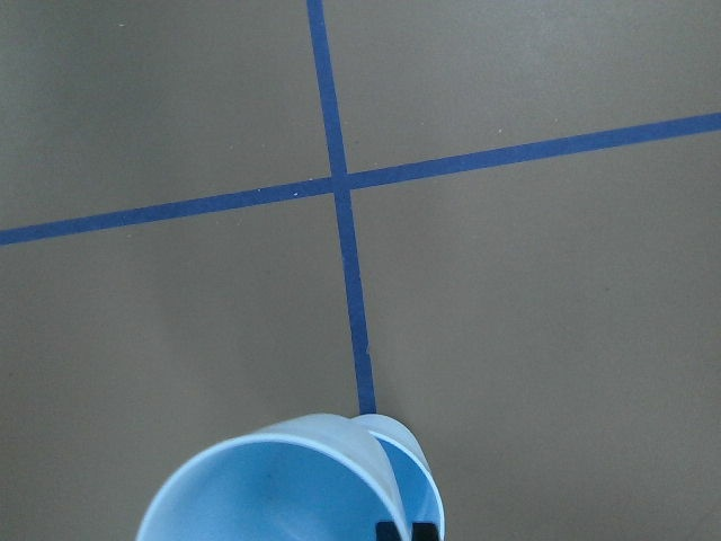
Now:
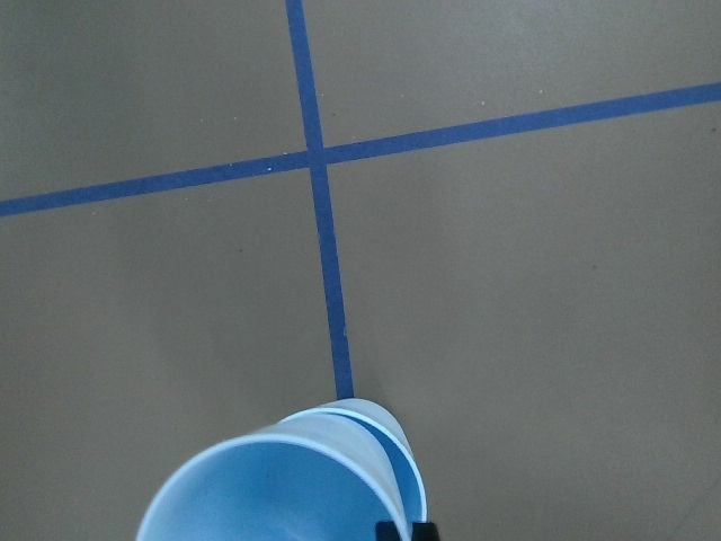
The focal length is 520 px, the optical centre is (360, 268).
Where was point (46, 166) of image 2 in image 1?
[85, 190]
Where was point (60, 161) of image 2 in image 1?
[97, 186]
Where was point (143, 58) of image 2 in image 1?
[175, 87]
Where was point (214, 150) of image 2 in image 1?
[243, 176]
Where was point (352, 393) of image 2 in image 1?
[374, 409]
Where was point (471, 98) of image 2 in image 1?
[489, 126]
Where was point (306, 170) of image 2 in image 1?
[331, 195]
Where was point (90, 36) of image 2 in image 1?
[125, 67]
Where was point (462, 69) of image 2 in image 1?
[480, 98]
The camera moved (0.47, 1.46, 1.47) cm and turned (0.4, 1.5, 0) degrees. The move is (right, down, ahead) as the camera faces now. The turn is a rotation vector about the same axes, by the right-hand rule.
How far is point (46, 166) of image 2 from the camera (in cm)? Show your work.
Match in image 1: (85, 190)
Lens distortion: small
With the camera's turn undone = (85, 190) rotated by (-0.4, -1.5, 0) degrees = (68, 193)
Shift in y = 193 − 166 = 27 px
Pixels from centre = 193 − 268 = -75 px
Depth = (focal length × move down − pixels from centre × move ahead) ÷ shift = (520 × 1.46 − (-75) × 1.47) ÷ 27 = (759.2 − (-110.25)) ÷ 27 = 869.45 ÷ 27 = 32.2 cm
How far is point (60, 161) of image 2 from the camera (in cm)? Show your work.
Match in image 1: (97, 186)
Lens distortion: small
With the camera's turn undone = (97, 186) rotated by (-0.4, -1.5, 0) degrees = (80, 189)
Shift in y = 189 − 161 = 28 px
Pixels from centre = 189 − 268 = -79 px
Depth = (focal length × move down − pixels from centre × move ahead) ÷ shift = (520 × 1.46 − (-79) × 1.47) ÷ 28 = (759.2 − (-116.13)) ÷ 28 = 875.33 ÷ 28 = 31.3 cm
